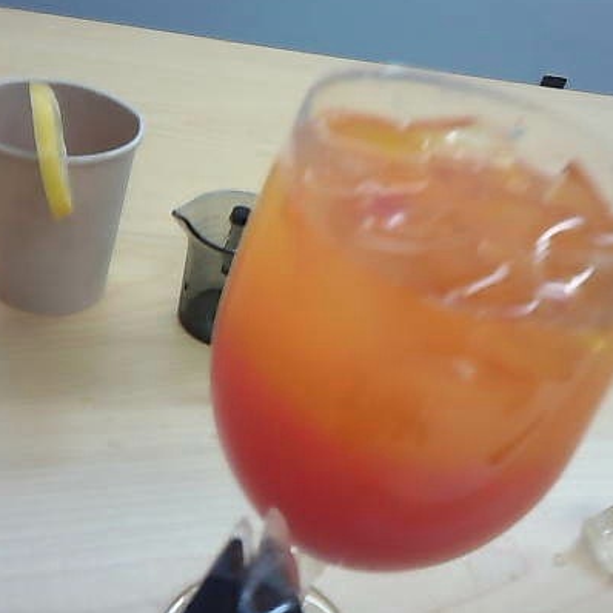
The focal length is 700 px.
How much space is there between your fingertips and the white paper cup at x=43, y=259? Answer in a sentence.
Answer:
The separation between the fingertips and the white paper cup at x=43, y=259 measures 253 mm.
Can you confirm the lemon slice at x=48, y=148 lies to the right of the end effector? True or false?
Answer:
False.
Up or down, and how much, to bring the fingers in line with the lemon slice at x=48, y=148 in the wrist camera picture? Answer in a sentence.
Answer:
In the wrist view, the vertical jog that puts the tool tip in line with the lemon slice at x=48, y=148 is 1 mm up.
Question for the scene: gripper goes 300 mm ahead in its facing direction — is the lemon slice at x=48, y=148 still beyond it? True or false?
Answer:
False.
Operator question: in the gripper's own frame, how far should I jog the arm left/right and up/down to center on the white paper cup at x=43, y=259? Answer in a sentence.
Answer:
It's 116 mm left and 62 mm down in the gripper's frame.
